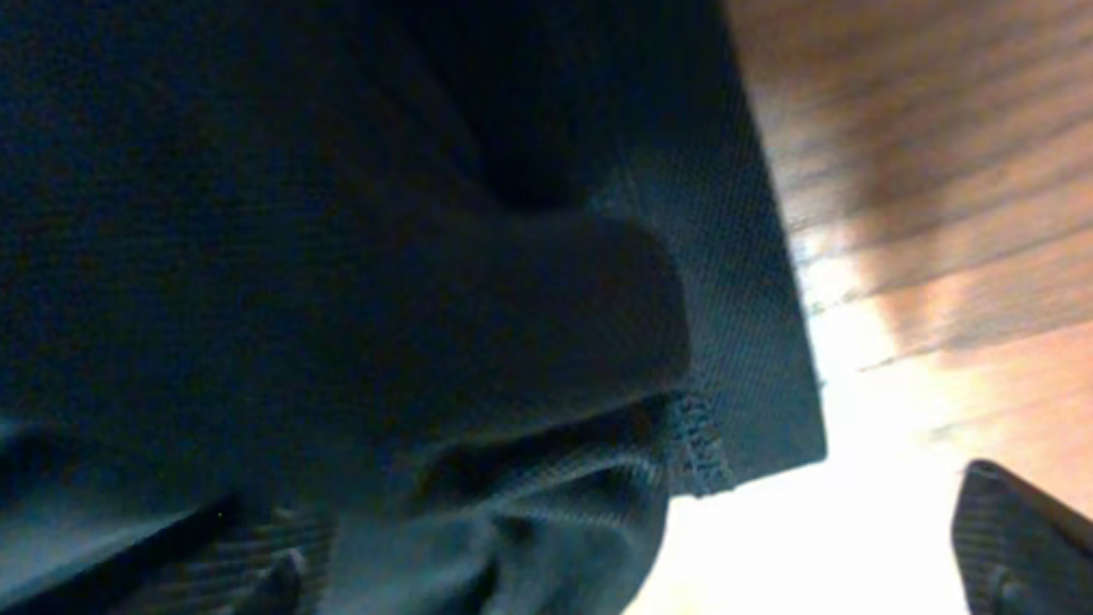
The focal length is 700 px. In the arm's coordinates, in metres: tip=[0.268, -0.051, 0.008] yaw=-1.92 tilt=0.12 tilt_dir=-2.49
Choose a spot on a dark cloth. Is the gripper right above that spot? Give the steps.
Dark cloth: at (529, 364)
Going straight down, the gripper lands at: (637, 455)
Offset right in the image: about -0.014 m
Offset up in the image: about 0.023 m
Image right, in the arm's axes = (cos(yaw), sin(yaw)) = (cos(-1.92), sin(-1.92)) = (-0.342, -0.940)
Image up, in the arm's axes = (-sin(yaw), cos(yaw)) = (0.940, -0.342)
Move = offset right * image right + offset up * image up = -0.014 * (-0.342, -0.940) + 0.023 * (0.940, -0.342) = (0.026, 0.005) m
Target = tip + move = (0.268, -0.051) + (0.026, 0.005) = (0.294, -0.046) m
Length of the move = sqrt(0.026^2 + 0.005^2) = 0.026 m
Lined up (within 0.02 m)? 0.026 >= 0.02, so no
